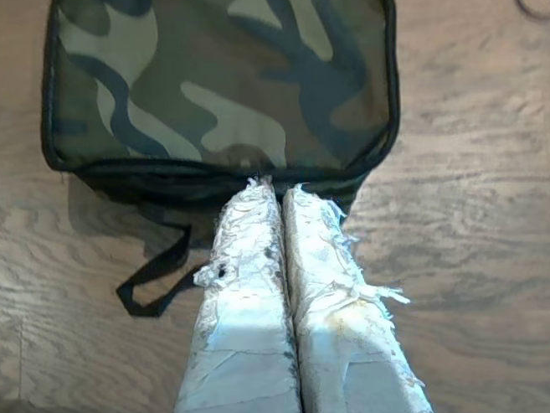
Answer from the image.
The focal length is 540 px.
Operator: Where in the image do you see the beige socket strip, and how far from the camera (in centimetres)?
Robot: No beige socket strip in view, so I can't say.
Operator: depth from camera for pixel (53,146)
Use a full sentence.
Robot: From where the picture was taken, pixel (53,146) is about 46.6 cm away.
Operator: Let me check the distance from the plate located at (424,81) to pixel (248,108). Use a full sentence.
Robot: No plate in view, so I can't say.
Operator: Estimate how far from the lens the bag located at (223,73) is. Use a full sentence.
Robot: The bag located at (223,73) lies at roughly 48.4 cm from the camera.
